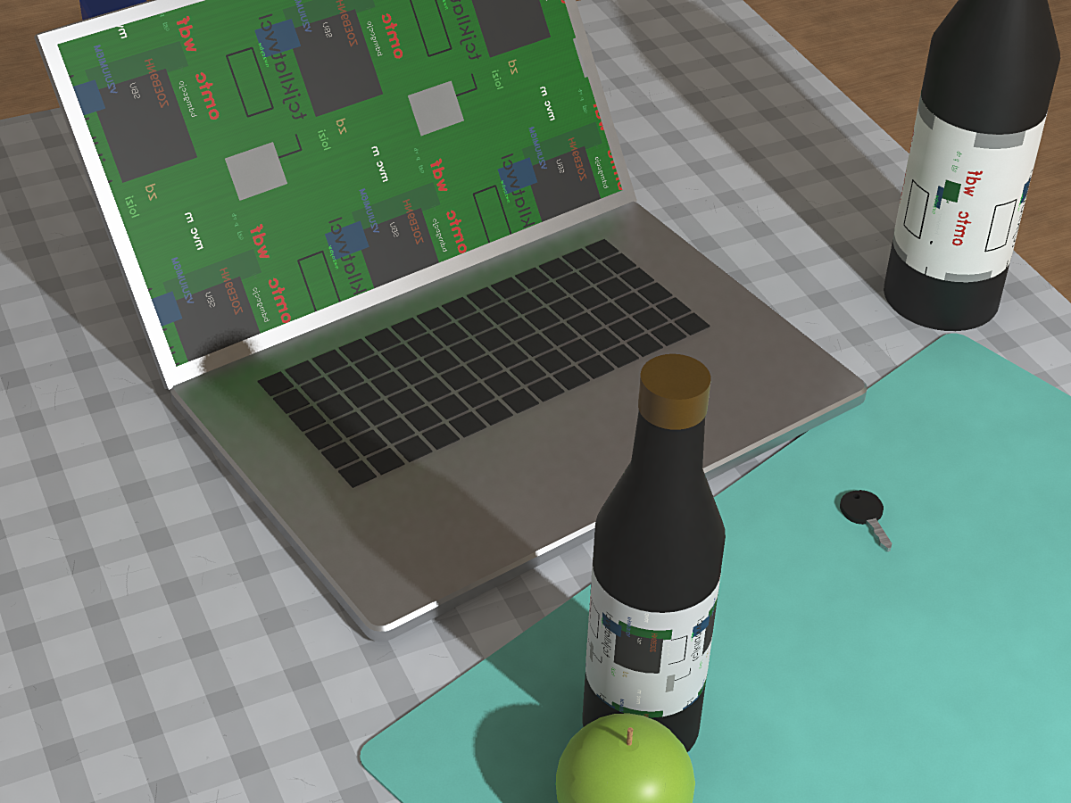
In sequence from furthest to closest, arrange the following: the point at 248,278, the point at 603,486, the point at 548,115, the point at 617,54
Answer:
the point at 617,54 → the point at 548,115 → the point at 248,278 → the point at 603,486

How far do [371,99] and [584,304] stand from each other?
187mm

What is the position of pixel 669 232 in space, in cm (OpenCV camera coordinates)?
(9.1, -11.4, 121.9)

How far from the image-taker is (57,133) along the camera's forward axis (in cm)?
131.5

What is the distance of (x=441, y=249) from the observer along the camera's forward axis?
117.3 centimetres

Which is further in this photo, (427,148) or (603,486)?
(427,148)

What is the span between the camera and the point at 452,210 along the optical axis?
3.859 feet

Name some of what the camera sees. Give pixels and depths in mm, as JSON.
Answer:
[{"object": "bottle", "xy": [657, 562], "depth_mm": 804}]

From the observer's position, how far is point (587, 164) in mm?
1226

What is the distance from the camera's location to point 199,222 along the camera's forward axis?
109.2 cm

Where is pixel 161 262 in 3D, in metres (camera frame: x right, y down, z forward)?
(-0.224, -0.083, 1.081)

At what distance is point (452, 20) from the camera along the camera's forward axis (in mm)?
1171

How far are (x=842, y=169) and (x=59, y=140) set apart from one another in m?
0.567

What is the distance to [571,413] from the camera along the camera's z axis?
3.537 ft

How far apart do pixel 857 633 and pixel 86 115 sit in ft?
1.742

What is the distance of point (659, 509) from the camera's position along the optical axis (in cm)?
79.5

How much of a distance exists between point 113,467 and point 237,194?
0.184 meters

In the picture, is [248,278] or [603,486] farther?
[248,278]
